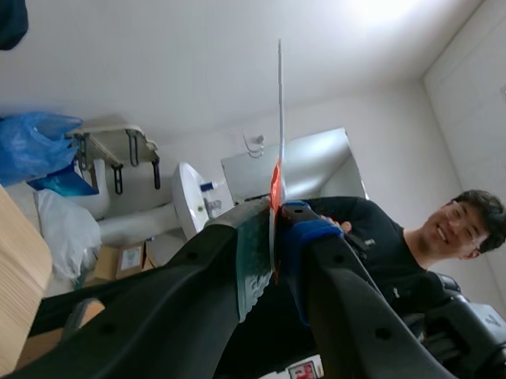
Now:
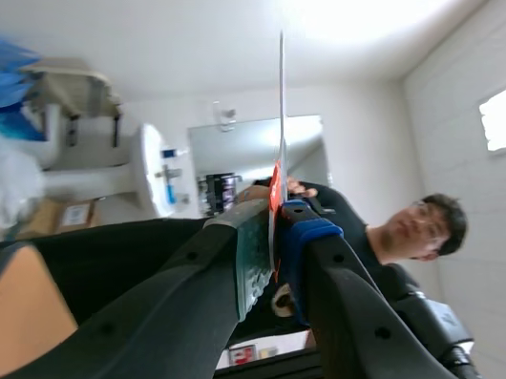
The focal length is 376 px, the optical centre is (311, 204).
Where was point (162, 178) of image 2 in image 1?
[204, 211]
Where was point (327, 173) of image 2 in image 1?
[360, 182]
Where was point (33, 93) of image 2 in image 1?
[81, 153]
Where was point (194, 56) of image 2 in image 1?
[217, 93]
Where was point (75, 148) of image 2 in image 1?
[123, 195]
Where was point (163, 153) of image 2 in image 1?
[201, 187]
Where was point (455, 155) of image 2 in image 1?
[488, 144]
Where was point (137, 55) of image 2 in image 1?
[165, 102]
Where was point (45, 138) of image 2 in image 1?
[96, 191]
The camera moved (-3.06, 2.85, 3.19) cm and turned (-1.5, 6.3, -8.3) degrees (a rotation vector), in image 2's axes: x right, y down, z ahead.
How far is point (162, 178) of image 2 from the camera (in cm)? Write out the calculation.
Match in image 1: (204, 211)
Lens distortion: small
With the camera's turn undone = (204, 211) rotated by (1.5, -6.3, 8.3) degrees = (159, 182)
Parallax in y = 182 − 178 = 4 px, too small to triangulate
Depth ≈ 238.6 cm
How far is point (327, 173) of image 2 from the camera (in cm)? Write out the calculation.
Match in image 1: (360, 182)
Lens distortion: small
With the camera's turn undone = (360, 182) rotated by (1.5, -6.3, 8.3) degrees = (322, 177)
Parallax in x = 322 − 327 = -5 px, too small to triangulate
Depth ≈ 278.8 cm
